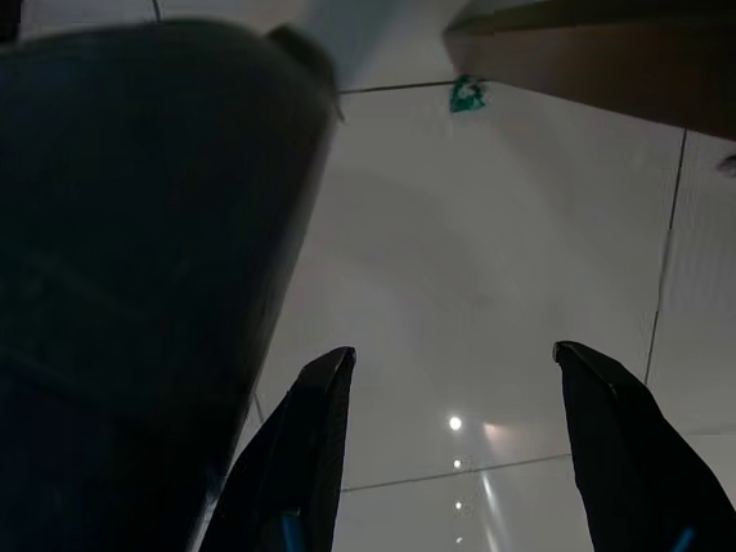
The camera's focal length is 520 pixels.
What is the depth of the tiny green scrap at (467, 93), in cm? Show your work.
Actual span ≈ 4.0 cm
Opposite edges: (450, 93), (484, 93)
Apparent span = 484 - 450 = 34 px
Depth = focal length · actual span / apparent span = 520 · 4.0 / 34 = 61.2 cm
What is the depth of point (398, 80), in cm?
59.2
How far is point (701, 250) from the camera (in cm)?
79.9
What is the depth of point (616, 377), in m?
0.093
